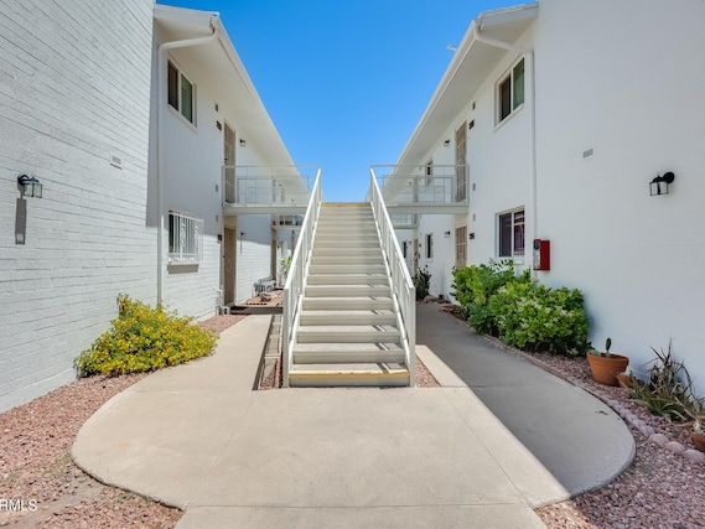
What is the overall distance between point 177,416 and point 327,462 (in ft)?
5.41

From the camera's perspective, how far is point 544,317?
205 inches

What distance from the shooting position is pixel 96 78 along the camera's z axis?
15.4 ft

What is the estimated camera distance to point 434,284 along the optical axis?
1341 centimetres

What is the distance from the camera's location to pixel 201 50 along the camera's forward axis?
23.3ft

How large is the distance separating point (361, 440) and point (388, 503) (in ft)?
2.55

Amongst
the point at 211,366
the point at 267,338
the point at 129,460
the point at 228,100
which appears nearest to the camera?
the point at 129,460

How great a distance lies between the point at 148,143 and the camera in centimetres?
593

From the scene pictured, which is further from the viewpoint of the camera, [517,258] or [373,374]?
[517,258]

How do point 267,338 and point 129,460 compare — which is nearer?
point 129,460

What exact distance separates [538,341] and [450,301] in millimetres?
5795

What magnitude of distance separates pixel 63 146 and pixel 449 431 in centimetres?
514

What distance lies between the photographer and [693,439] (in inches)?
116

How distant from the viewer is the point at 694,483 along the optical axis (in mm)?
2518

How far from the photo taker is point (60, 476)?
2534mm

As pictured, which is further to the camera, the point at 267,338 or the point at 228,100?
the point at 228,100

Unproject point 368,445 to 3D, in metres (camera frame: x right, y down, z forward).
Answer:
(0.13, 1.46, 2.94)

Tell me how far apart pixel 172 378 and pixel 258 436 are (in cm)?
205

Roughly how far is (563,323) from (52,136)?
6.80m

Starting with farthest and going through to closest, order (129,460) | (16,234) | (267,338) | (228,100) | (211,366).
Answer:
(228,100)
(267,338)
(211,366)
(16,234)
(129,460)

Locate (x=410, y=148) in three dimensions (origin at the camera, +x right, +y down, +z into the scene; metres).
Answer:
(2.20, -4.40, 13.83)

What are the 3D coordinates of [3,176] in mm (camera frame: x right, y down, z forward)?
(-3338, -839, 3432)

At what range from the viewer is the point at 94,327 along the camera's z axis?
4.73 m
